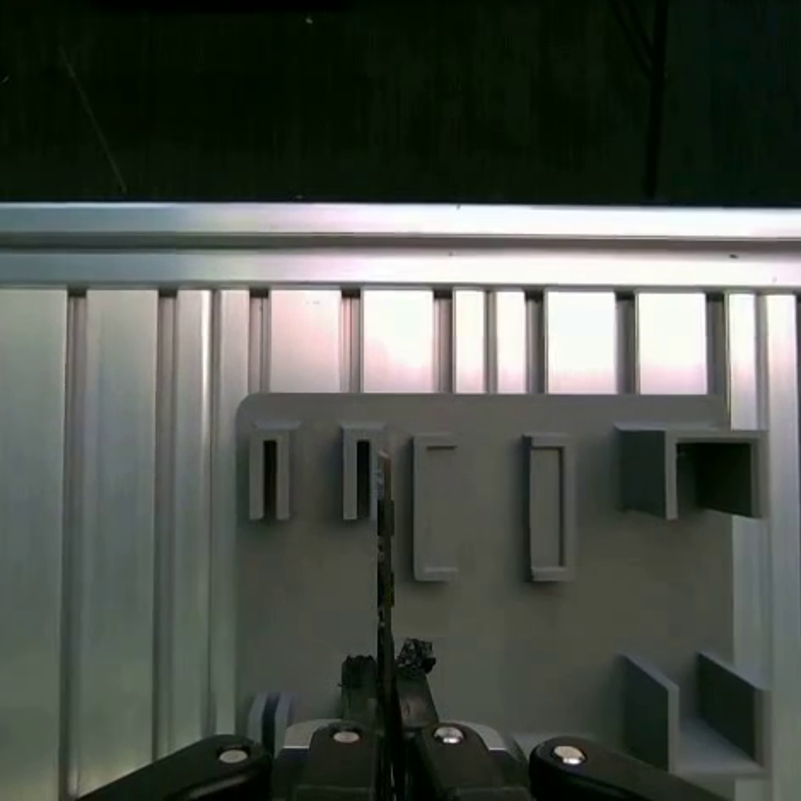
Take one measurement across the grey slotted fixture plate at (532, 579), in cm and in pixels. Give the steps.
Physical span ≈ 20.5 cm
Opposite edges: (239, 583), (731, 586)
Span in pixels = √((731 - 239)² + (586 - 583)²) = 492 px
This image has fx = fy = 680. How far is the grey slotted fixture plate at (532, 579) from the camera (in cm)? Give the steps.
Distance from the camera = focal length · physical span / span in pixels = 680 · 20.5 / 492 = 28.3 cm
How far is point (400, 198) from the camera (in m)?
1.089
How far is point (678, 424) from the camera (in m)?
0.285
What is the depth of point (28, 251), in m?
0.293
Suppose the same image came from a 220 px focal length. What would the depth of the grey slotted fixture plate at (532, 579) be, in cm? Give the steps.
Distance from the camera = focal length · physical span / span in pixels = 220 · 20.5 / 492 = 9.2 cm
